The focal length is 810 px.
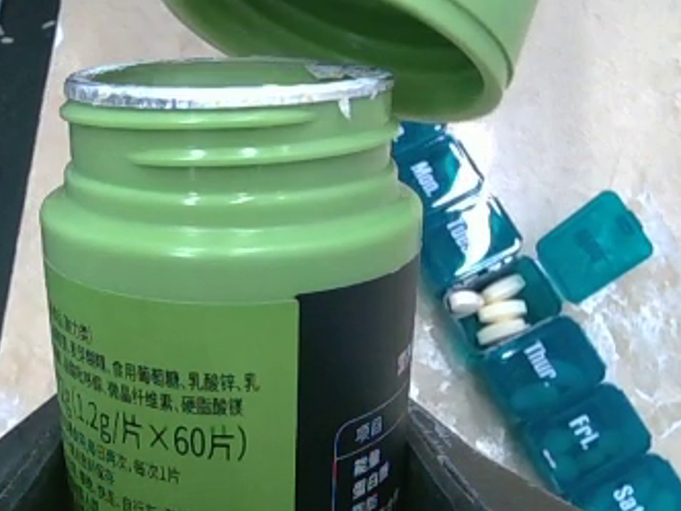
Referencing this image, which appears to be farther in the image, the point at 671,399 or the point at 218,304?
the point at 671,399

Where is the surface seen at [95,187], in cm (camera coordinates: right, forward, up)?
(-2.6, 8.5, 0.7)

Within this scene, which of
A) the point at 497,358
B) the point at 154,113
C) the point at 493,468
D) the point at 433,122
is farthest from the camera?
the point at 497,358

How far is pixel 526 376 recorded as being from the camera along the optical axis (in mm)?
303

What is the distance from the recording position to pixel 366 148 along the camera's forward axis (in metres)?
0.09

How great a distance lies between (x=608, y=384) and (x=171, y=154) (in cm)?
25.7

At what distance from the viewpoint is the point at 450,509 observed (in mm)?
94

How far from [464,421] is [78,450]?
242 mm

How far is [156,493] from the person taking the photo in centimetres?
9.0

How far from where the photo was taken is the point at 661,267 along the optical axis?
13.49 inches

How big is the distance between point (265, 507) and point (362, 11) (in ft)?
0.23

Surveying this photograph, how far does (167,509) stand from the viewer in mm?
91

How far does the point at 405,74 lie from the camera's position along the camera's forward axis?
122 millimetres

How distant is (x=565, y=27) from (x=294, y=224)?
0.33 m

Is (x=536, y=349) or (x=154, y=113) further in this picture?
(x=536, y=349)

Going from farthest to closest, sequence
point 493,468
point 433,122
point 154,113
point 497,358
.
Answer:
point 497,358
point 433,122
point 493,468
point 154,113

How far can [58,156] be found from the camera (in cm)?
36.2

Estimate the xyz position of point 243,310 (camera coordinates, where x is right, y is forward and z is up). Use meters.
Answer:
(-0.010, 0.083, -0.006)

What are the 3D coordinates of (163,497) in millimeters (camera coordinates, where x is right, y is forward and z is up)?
(-20, 90, -28)

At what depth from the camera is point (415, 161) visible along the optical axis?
1.092 feet

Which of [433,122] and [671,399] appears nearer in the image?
[433,122]
